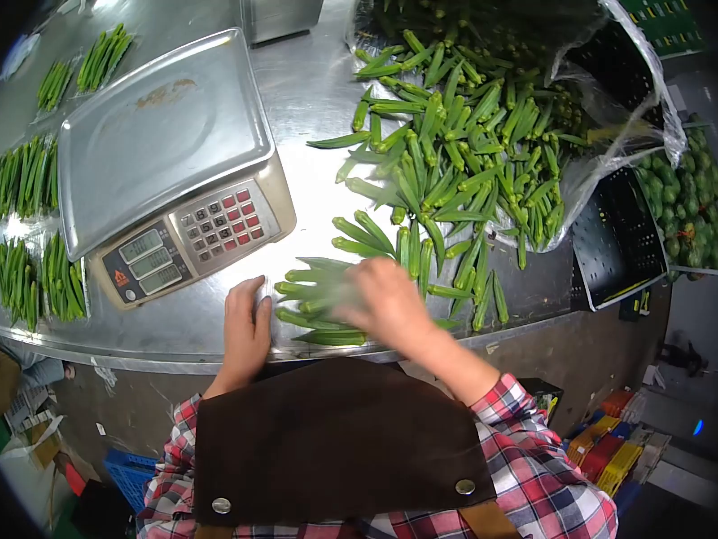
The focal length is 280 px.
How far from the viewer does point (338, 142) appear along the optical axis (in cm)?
40.1

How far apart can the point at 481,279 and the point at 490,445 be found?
35.7 cm

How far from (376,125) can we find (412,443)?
0.447 meters

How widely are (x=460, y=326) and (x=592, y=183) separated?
0.446 m

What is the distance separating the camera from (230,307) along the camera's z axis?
32.6cm

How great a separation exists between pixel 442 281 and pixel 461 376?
220mm

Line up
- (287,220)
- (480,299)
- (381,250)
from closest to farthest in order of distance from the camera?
(287,220)
(381,250)
(480,299)

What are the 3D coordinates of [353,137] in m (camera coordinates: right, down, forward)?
(-0.011, -0.210, 0.408)

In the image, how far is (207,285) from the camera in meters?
0.380

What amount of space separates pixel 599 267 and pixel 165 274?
128.9 cm

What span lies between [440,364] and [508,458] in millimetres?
158

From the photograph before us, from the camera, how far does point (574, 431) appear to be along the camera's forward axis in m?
1.717

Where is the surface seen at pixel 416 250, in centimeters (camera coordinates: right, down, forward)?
(9.5, -3.2, 45.3)

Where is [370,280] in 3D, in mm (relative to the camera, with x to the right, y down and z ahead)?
(13, 13, 324)

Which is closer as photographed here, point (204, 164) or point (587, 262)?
point (204, 164)

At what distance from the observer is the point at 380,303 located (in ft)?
1.045

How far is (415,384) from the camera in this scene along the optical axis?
0.275 m

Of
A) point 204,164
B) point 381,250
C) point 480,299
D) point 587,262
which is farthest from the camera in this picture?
point 587,262

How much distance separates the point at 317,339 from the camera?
0.412 meters

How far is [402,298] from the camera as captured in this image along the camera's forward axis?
0.318 metres

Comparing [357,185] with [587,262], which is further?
[587,262]

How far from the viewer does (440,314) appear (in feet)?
1.619

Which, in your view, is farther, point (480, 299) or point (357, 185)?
point (480, 299)
